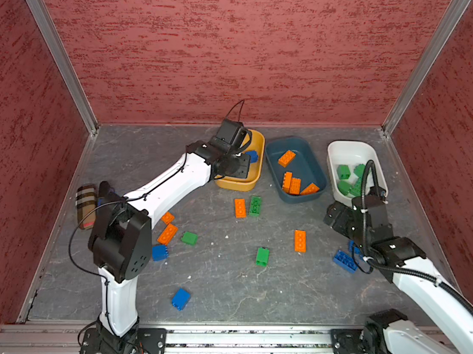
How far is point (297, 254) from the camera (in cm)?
91.2
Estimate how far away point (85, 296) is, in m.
0.83
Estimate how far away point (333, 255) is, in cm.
90.6
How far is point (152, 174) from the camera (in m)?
1.09
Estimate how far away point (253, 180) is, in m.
1.00
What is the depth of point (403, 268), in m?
0.55
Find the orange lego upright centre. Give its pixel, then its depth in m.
(240, 210), 0.994 m
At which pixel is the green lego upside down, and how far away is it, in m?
(256, 201), 1.003 m
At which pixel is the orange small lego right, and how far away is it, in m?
(295, 188), 1.041 m
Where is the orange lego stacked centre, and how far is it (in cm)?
(286, 179), 104.7 cm
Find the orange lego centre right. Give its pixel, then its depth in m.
(312, 188), 1.043 m
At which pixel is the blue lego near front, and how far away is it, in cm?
(181, 297), 83.3 cm
